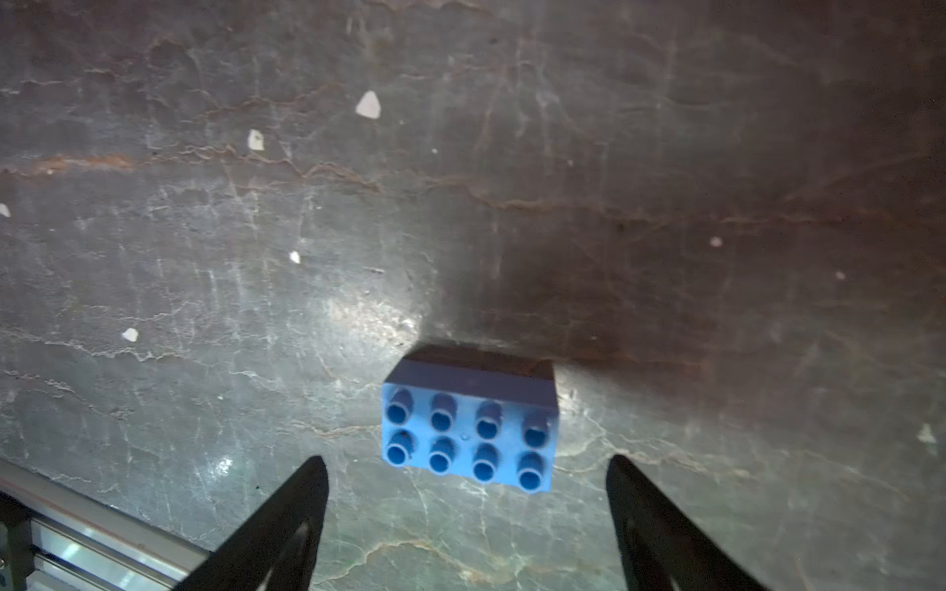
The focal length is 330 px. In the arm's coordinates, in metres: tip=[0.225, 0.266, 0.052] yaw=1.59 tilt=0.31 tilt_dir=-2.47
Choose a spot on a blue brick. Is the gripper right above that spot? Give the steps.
Blue brick: at (471, 423)
Spot straight below the gripper: (480, 434)
Offset right in the image ≈ -0.004 m
Offset up in the image ≈ 0.001 m
Image right, in the arm's axes = (cos(yaw), sin(yaw)) = (cos(1.59), sin(1.59)) = (-0.019, 1.000)
Image up, in the arm's axes = (-sin(yaw), cos(yaw)) = (-1.000, -0.019)
Move = offset right * image right + offset up * image up = -0.004 * (-0.019, 1.000) + 0.001 * (-1.000, -0.019) = (-0.001, -0.004) m
Target = tip + move = (0.225, 0.266) + (-0.001, -0.004) = (0.224, 0.262) m
Length of the move = sqrt((-0.001)^2 + (-0.004)^2) = 0.004 m
Lined up (within 0.02 m)? 0.004 < 0.02, so yes
